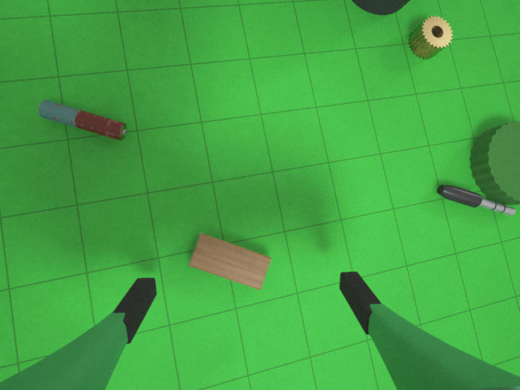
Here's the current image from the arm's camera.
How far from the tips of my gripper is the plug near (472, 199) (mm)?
162 mm
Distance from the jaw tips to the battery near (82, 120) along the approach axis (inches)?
1.3 in
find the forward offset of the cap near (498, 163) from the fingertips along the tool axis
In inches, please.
2.0 in
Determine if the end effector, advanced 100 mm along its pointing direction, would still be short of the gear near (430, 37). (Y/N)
N
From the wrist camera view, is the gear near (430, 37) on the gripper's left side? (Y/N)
N
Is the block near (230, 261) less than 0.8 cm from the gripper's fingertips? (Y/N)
N
